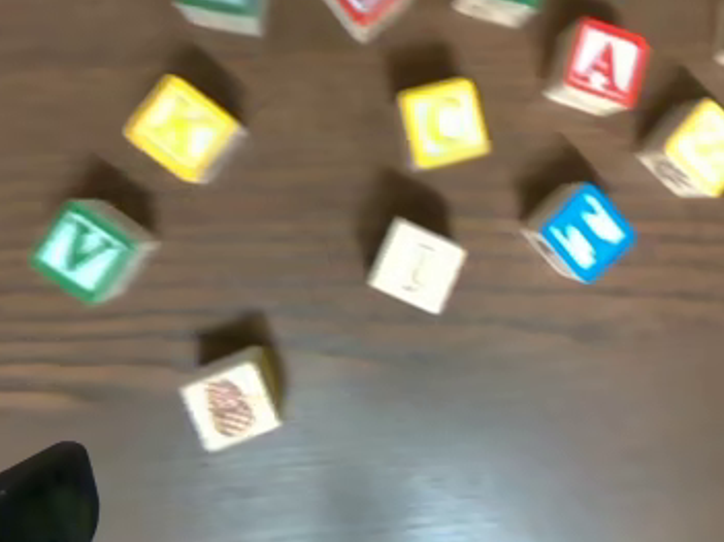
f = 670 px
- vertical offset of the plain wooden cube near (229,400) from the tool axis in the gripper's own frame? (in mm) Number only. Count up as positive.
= -98
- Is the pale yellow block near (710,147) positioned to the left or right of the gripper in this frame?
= right
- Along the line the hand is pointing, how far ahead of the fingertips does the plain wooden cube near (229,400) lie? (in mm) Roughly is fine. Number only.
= 139
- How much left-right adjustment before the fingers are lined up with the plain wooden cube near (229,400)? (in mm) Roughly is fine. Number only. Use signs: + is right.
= -71
